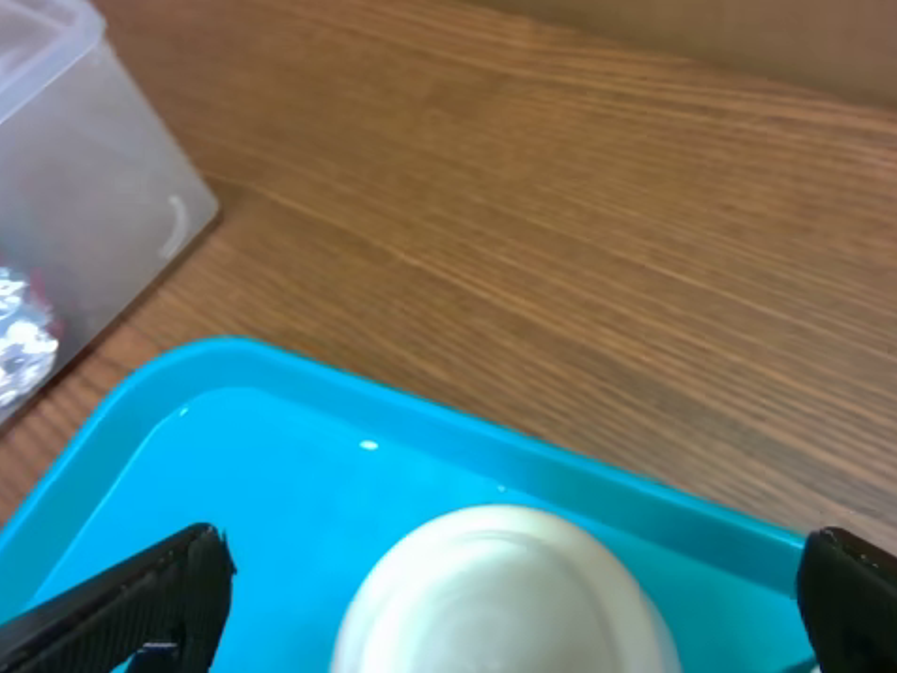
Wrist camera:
Does the robot need to move its hand up or down, as its camera sees things, to point at the white cup? Answer in JSON.
Answer: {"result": "down"}
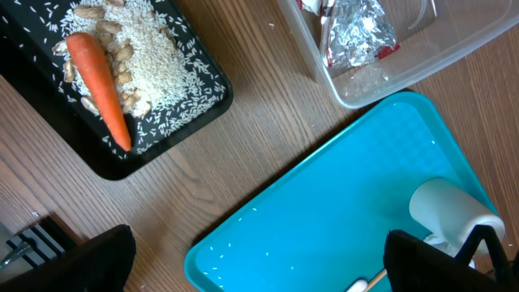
Does the robot need to move its hand up or down, as its camera sees things, to point at the rice? Answer in JSON.
Answer: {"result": "up"}
